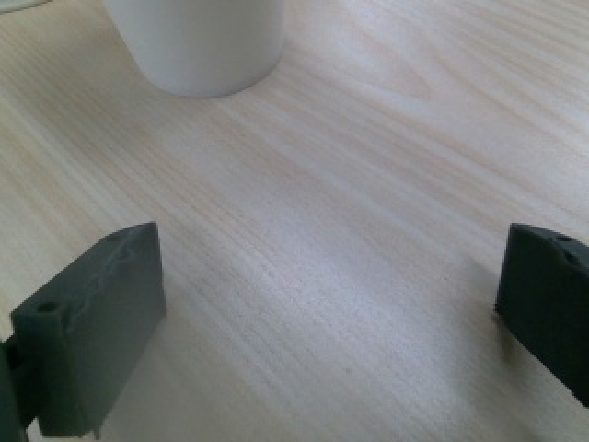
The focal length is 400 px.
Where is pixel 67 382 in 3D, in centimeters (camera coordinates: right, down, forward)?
(-3.6, 2.6, 6.3)

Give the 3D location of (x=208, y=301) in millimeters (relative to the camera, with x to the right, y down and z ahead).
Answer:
(-28, 26, 131)

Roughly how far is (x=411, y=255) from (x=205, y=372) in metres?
0.077

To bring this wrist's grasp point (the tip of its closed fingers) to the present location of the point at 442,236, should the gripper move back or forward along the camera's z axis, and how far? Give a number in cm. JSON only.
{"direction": "forward", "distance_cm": 2.7}

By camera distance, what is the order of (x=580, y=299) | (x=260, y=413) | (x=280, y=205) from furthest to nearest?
(x=280, y=205), (x=260, y=413), (x=580, y=299)

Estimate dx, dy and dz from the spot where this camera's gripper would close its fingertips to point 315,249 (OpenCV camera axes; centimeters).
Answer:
(-0.2, 0.3, 2.6)

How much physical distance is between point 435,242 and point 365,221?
2.5 cm

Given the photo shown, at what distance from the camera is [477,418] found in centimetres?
11.2

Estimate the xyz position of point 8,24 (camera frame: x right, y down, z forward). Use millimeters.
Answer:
(-152, -104, 211)

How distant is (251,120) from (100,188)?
2.60 inches

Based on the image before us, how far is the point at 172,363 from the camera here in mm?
121

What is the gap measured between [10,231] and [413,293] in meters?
0.146

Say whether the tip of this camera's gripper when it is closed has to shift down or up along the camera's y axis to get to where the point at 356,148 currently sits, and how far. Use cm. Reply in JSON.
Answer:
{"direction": "up", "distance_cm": 3.6}

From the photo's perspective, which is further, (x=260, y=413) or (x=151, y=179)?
(x=151, y=179)

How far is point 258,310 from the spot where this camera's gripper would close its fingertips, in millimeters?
34

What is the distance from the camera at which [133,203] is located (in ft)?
0.497

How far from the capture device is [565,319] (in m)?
0.079

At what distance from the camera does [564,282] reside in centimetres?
7.9

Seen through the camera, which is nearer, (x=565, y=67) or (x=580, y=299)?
(x=580, y=299)

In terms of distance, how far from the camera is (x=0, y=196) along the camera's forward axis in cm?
15.5

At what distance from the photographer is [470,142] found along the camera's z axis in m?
0.160

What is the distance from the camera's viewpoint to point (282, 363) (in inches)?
4.72

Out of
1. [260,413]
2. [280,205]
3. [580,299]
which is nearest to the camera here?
[580,299]

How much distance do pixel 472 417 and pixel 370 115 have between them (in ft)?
0.382

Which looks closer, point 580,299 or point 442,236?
point 580,299

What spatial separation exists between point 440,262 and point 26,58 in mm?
214

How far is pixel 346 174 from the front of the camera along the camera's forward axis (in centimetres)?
15.4
